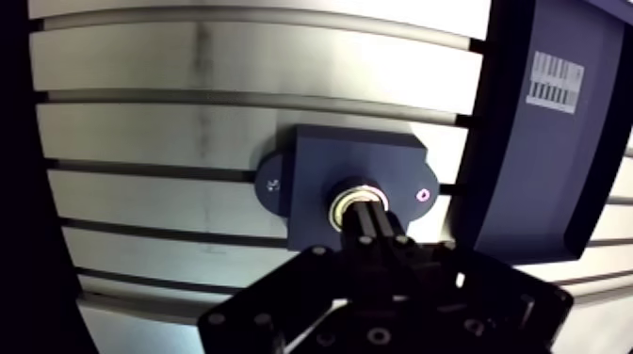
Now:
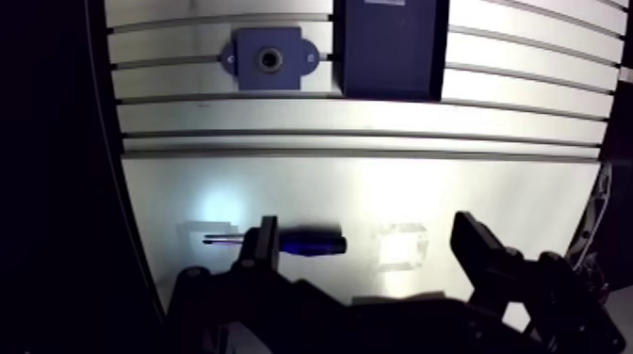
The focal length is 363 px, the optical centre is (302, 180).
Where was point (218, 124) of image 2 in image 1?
[238, 280]
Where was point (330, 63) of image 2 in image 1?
[446, 199]
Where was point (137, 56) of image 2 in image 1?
[92, 151]
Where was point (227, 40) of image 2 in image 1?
[268, 145]
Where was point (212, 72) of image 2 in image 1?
[234, 199]
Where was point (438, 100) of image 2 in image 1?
[577, 257]
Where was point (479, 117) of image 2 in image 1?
[596, 257]
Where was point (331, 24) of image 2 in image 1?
[464, 132]
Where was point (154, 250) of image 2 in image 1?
out of view
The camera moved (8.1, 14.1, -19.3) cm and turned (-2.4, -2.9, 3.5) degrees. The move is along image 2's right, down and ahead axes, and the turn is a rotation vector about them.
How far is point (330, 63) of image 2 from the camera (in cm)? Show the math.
Same point in image 1: (446, 199)
Lens distortion: too large to triangulate
Depth by eye ≈ 42.9 cm
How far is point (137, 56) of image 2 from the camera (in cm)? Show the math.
Same point in image 1: (92, 151)
Lens distortion: too large to triangulate
Depth by eye ≈ 41.4 cm
